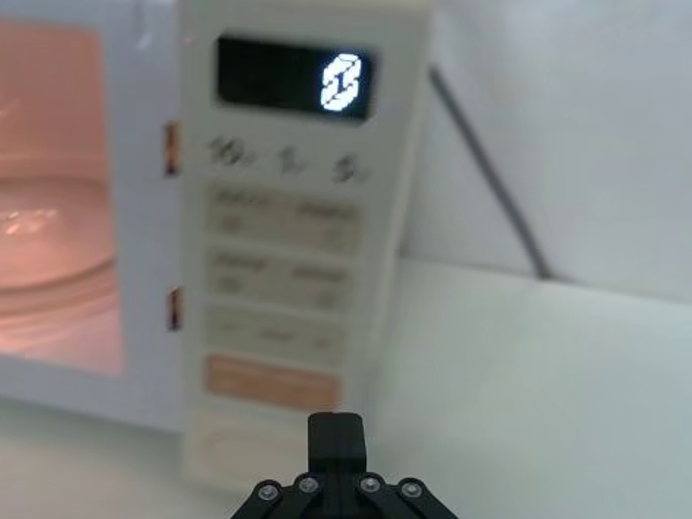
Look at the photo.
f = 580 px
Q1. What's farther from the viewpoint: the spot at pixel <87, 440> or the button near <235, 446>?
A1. The spot at pixel <87, 440>.

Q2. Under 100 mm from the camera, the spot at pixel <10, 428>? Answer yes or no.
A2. No.

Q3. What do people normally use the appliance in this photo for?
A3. Heating up food and drinks

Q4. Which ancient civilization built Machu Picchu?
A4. Machu Picchu was built by the Inca in the 15th century.

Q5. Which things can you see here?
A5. I can see a microwave with a control panel and lit display, a dark cable, a pale surface, a wall and a black gripper.

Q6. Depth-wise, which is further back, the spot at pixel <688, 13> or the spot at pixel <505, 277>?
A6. The spot at pixel <505, 277>.

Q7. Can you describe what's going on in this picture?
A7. A white microwave with its door open sits on a pale surface against a light wall, and its inside glows a warm orange-pink. The control panel has a small lit display above rows of blurry buttons. A dark cable runs down along the wall, and a black gripper pokes in from the bottom.

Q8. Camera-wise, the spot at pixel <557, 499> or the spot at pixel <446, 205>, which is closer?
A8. The spot at pixel <557, 499>.

